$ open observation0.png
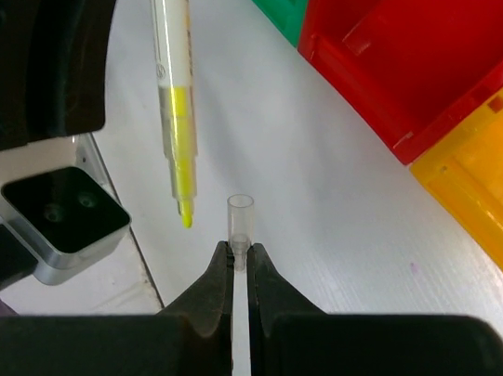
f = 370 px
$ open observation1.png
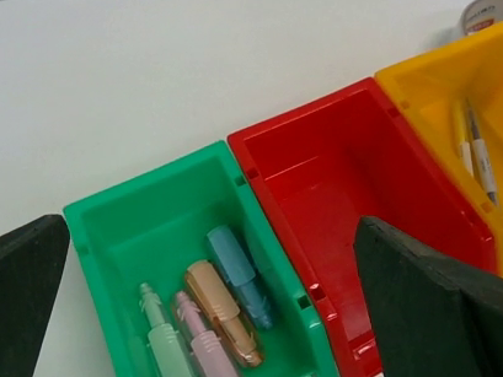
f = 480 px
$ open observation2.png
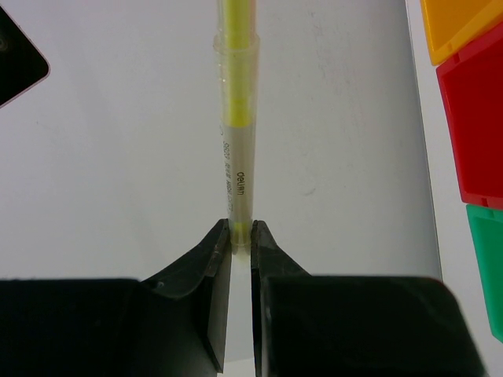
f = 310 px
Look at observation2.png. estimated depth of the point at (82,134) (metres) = 0.579
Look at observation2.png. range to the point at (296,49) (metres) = 0.542
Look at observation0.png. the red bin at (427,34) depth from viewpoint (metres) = 0.262
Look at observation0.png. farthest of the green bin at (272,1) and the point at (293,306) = green bin at (272,1)
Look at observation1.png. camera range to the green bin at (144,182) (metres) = 0.321
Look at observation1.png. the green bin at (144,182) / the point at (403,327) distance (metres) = 0.238
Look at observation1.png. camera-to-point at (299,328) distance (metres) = 0.304
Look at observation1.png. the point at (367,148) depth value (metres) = 0.386
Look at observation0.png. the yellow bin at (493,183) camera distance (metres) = 0.246
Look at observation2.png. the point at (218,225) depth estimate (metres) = 0.134
